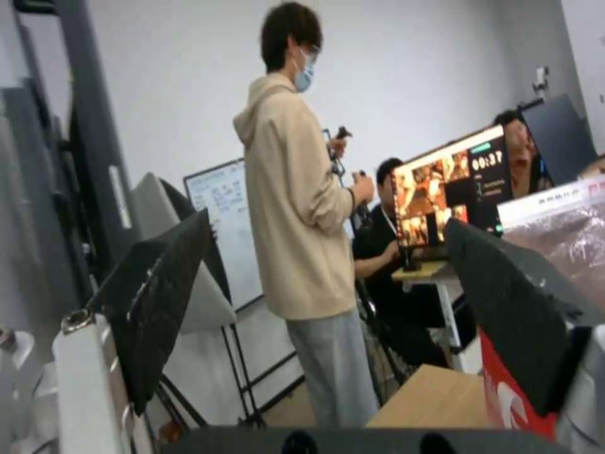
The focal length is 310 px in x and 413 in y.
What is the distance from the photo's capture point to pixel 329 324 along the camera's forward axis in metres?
1.10

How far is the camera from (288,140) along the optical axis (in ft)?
3.39

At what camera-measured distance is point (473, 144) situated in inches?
54.15

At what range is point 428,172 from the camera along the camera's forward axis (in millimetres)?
1606

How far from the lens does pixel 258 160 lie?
1096 millimetres

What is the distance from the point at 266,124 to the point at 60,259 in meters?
0.66

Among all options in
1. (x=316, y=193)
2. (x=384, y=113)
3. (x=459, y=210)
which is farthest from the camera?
(x=384, y=113)

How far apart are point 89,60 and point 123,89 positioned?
2.52m

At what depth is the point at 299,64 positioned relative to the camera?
47.40 inches

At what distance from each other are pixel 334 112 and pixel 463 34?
2199 millimetres

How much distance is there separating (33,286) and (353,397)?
0.98 m

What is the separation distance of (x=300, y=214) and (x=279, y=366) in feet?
6.65

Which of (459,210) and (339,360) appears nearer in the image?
(339,360)

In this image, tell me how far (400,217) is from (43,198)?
1627 millimetres

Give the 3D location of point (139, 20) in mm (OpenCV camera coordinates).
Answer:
(-1462, -1386, 2722)

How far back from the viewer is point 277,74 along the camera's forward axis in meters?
1.17

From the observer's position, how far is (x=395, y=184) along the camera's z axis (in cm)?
181.5

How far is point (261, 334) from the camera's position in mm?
2826

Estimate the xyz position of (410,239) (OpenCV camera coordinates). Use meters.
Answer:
(0.617, 0.056, 1.750)

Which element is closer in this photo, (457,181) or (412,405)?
(412,405)

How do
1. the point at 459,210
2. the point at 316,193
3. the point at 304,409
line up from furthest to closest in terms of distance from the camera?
the point at 304,409 > the point at 459,210 > the point at 316,193

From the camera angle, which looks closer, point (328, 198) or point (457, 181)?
point (328, 198)

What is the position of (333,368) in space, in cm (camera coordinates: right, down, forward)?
(11.1, 38.7, 111.3)
